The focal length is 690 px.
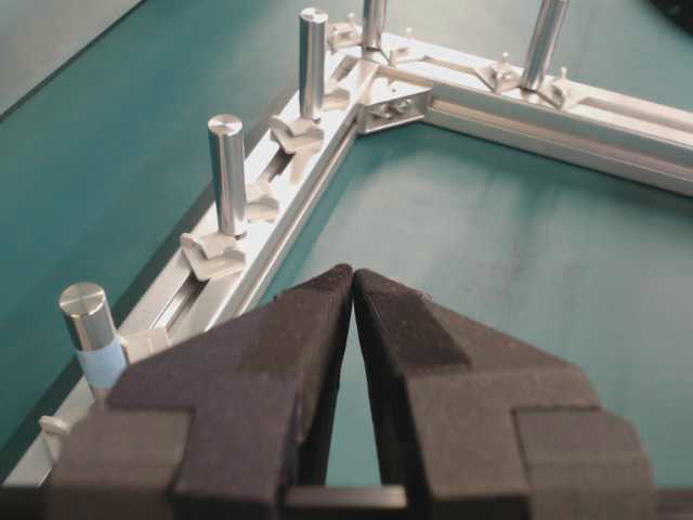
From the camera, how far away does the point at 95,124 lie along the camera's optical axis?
1.149 ft

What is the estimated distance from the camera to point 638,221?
330 millimetres

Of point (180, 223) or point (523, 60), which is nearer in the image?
point (180, 223)

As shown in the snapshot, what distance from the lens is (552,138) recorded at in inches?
13.69

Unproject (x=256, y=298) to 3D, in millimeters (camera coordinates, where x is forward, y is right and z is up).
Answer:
(275, -31, -17)

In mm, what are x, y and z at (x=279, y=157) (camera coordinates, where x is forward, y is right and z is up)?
(303, -24, 43)

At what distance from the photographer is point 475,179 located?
1.122 feet

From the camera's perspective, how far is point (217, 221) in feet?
0.86

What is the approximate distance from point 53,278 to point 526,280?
0.20 meters

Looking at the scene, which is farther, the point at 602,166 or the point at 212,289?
the point at 602,166

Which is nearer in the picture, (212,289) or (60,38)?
(212,289)

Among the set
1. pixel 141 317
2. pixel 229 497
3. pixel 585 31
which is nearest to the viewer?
pixel 229 497

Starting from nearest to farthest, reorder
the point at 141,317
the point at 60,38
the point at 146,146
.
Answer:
the point at 141,317
the point at 146,146
the point at 60,38

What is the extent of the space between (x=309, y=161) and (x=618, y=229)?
0.15m

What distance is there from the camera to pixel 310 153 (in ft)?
1.00

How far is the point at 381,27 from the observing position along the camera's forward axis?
367mm

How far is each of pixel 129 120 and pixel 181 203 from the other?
0.223ft

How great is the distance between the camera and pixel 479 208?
32.8 cm

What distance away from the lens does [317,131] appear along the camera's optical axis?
304 mm

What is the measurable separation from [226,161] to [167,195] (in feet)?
0.29

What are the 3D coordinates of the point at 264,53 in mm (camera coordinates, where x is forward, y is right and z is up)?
(402, -40, 118)

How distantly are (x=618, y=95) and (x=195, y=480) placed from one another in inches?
13.45

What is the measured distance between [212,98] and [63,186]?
95 millimetres
